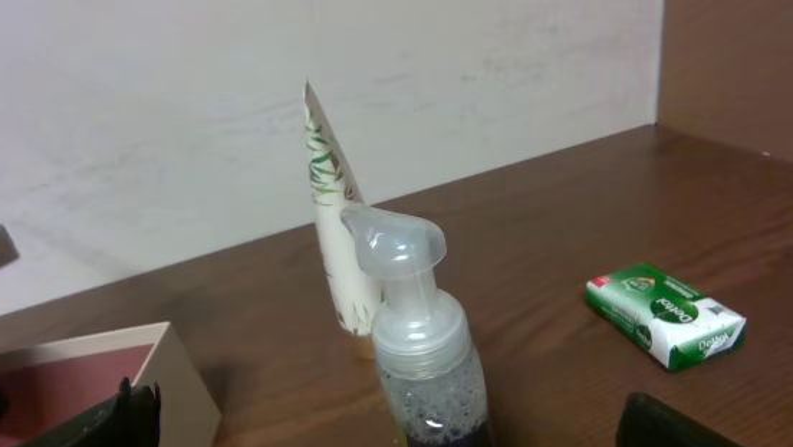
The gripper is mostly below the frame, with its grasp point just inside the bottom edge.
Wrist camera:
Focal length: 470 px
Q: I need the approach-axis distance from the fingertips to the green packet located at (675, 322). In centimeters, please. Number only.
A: 18.4
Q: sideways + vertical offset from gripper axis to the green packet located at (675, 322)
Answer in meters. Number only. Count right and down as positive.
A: 0.186, 0.092
